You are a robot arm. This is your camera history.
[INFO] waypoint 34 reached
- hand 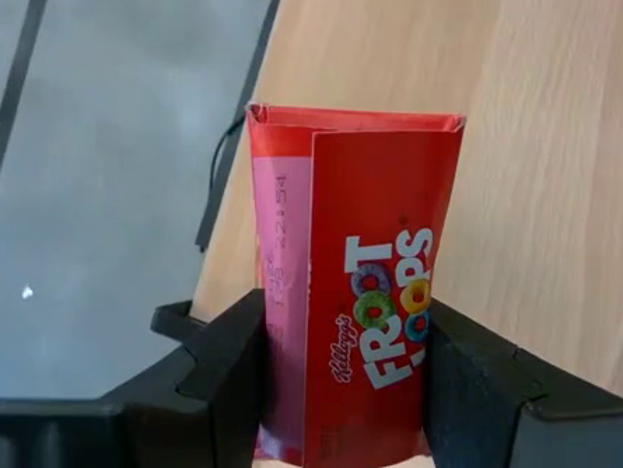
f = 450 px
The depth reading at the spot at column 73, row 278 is 1444 millimetres.
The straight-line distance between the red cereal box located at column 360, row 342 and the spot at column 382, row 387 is 10 millimetres.
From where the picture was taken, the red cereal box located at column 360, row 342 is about 79 millimetres away.
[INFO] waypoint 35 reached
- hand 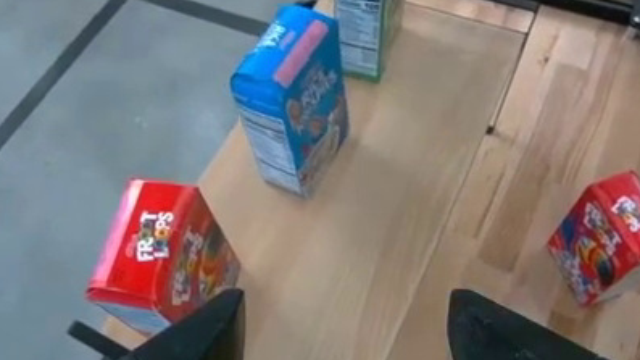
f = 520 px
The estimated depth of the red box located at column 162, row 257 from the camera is 265 millimetres.
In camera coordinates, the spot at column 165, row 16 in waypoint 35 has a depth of 2046 millimetres.
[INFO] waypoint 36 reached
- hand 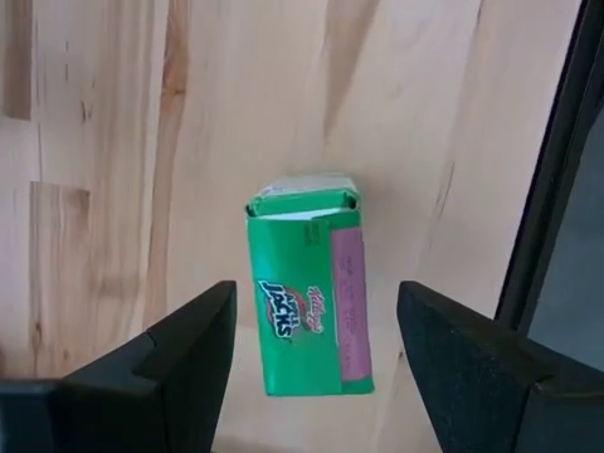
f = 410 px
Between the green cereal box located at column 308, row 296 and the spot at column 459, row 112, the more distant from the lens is the spot at column 459, row 112.
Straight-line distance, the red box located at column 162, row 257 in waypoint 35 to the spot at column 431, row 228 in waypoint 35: 210 millimetres.
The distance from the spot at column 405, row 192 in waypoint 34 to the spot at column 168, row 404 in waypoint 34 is 48 millimetres.
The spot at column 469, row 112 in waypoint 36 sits 240 millimetres from the camera.
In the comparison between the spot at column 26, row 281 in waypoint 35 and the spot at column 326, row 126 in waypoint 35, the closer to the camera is the spot at column 326, row 126 in waypoint 35.
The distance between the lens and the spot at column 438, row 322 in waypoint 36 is 84 millimetres.
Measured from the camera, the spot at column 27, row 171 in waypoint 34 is 1505 millimetres away.
